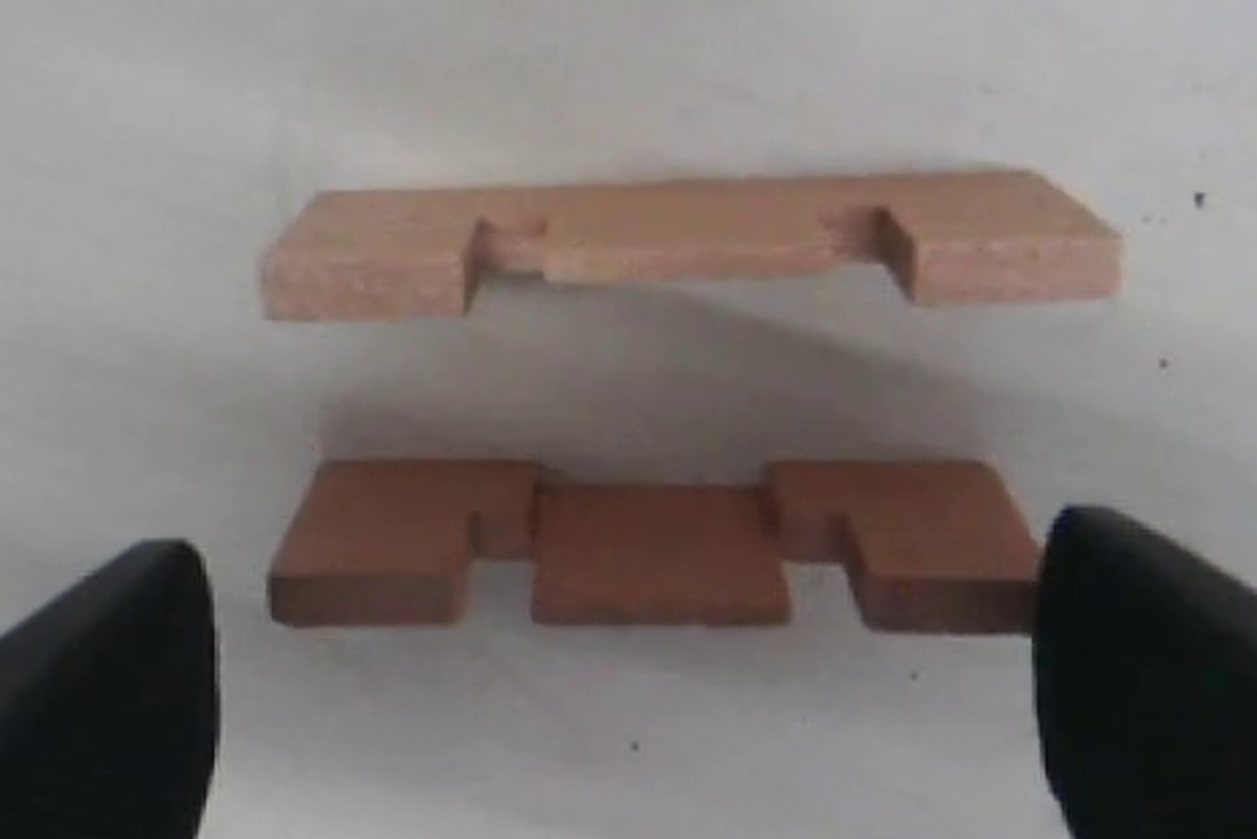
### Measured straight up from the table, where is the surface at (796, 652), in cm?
Approx. 0.0 cm

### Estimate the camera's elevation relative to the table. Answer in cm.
Approx. 13.5 cm

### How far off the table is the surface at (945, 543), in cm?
Approx. 1.7 cm

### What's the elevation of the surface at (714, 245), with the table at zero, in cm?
Approx. 2.0 cm

